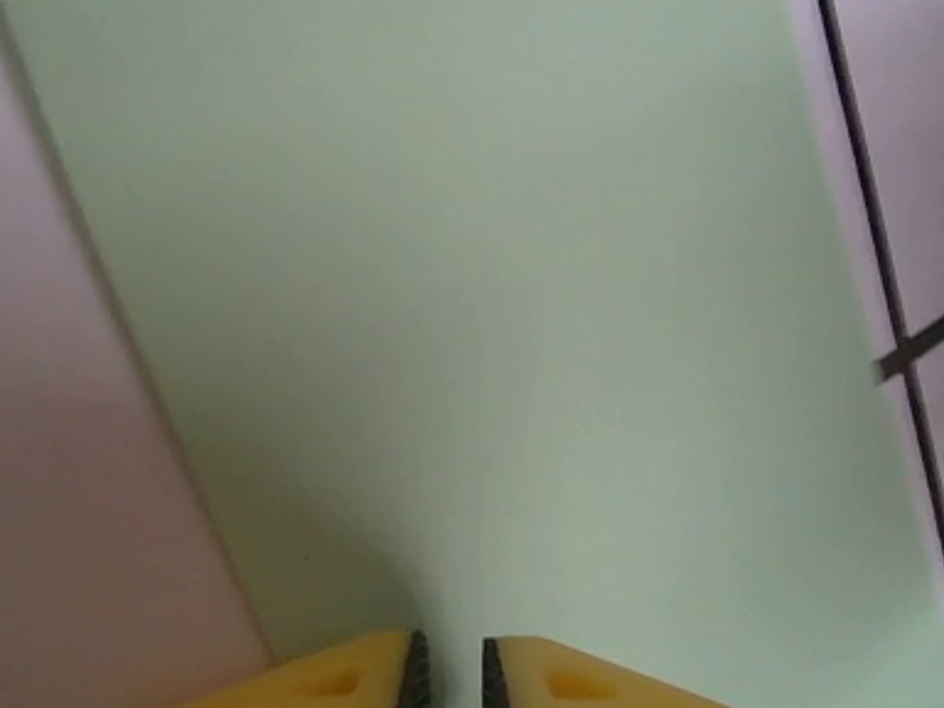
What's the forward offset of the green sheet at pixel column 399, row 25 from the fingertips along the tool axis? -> Along the gripper's pointing direction, the green sheet at pixel column 399, row 25 lies ahead of the fingertips by 3.2 centimetres.
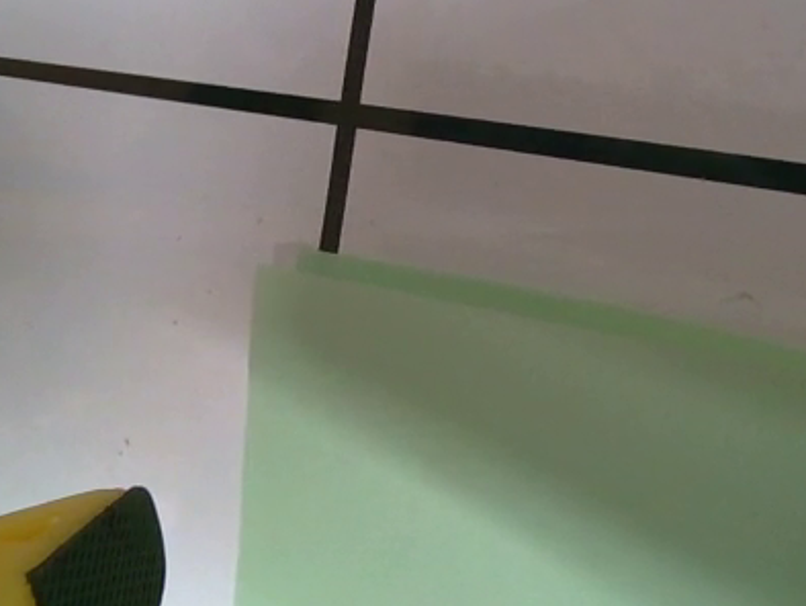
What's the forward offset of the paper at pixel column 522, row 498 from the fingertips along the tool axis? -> Along the gripper's pointing direction, the paper at pixel column 522, row 498 lies ahead of the fingertips by 2.1 centimetres.
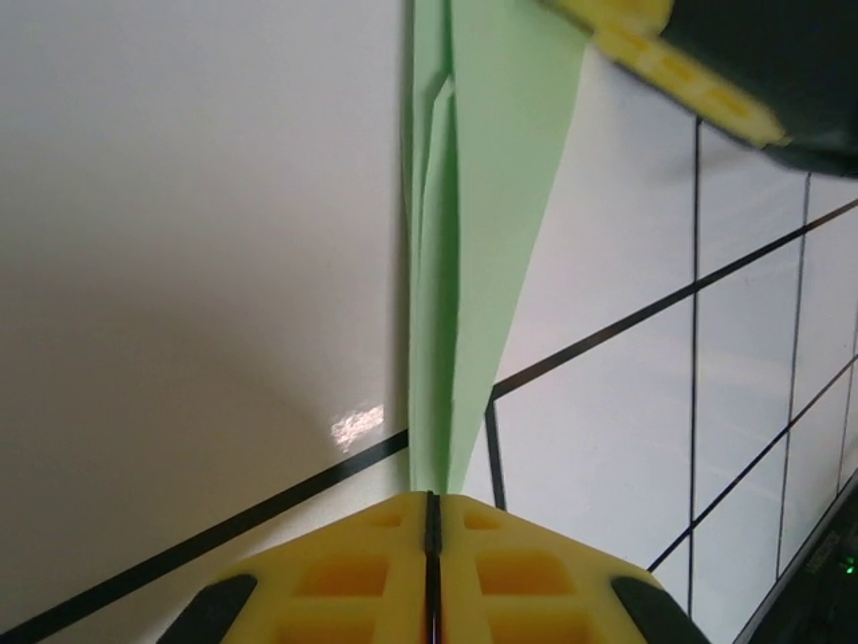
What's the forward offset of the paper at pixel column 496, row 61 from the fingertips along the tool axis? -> Along the gripper's pointing direction, the paper at pixel column 496, row 61 lies ahead of the fingertips by 5.3 centimetres.
